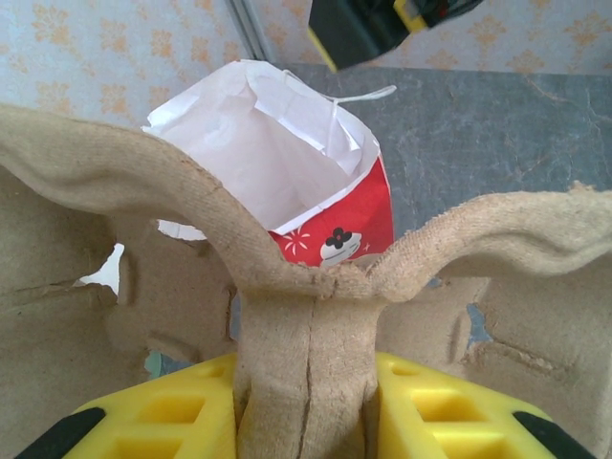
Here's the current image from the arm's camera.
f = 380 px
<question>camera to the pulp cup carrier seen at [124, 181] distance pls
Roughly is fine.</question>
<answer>7 cm.</answer>
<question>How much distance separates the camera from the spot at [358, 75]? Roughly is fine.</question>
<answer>72 cm.</answer>
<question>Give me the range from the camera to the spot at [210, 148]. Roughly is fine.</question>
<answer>42 cm.</answer>
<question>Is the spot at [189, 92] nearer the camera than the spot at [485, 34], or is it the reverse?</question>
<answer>The spot at [189, 92].</answer>
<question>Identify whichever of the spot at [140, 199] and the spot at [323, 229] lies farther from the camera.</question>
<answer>The spot at [323, 229].</answer>
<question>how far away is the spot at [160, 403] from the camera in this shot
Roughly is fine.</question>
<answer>7 cm.</answer>
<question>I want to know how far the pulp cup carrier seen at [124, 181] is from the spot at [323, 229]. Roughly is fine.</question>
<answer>22 cm.</answer>
